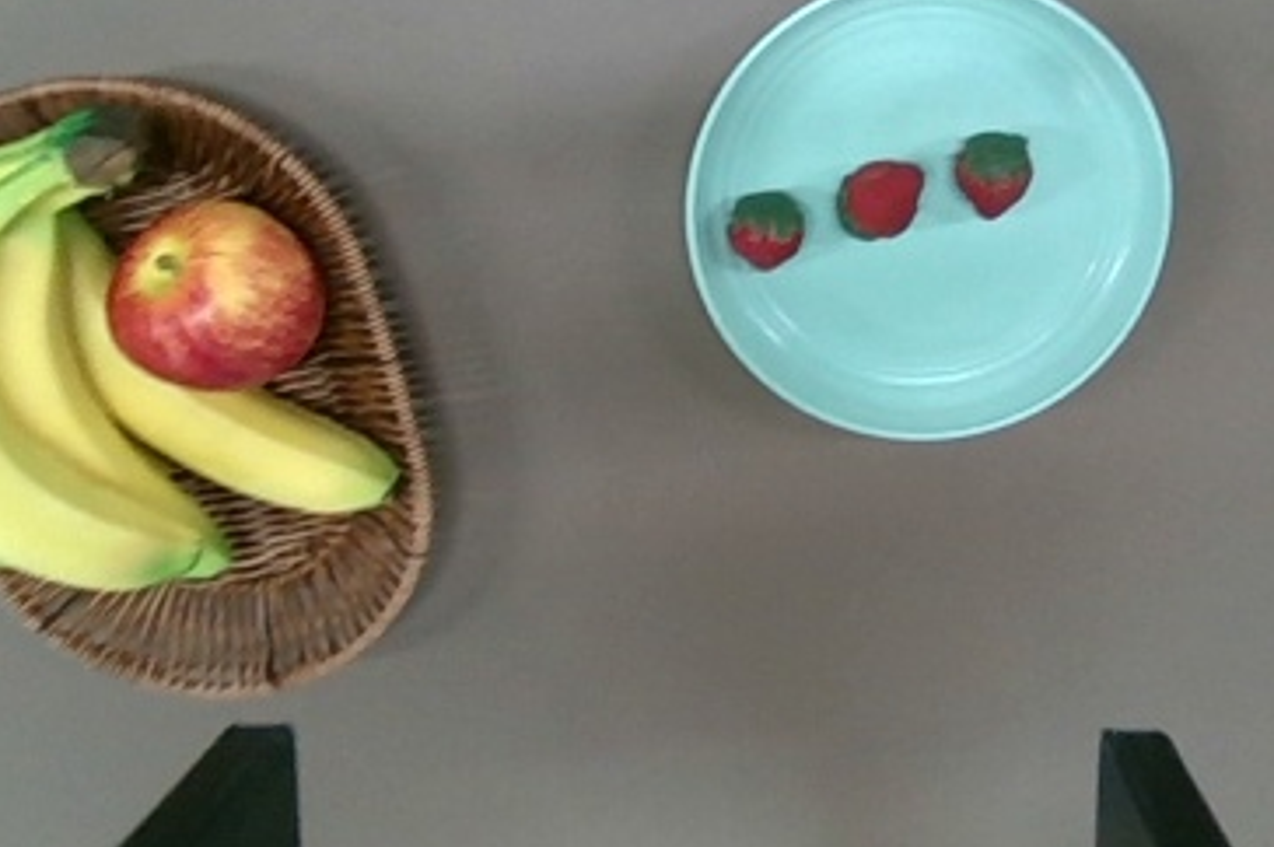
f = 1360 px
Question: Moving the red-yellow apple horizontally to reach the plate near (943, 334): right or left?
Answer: right

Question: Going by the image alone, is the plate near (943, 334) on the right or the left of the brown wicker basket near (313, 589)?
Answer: right

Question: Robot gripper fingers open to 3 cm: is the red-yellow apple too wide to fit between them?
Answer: yes

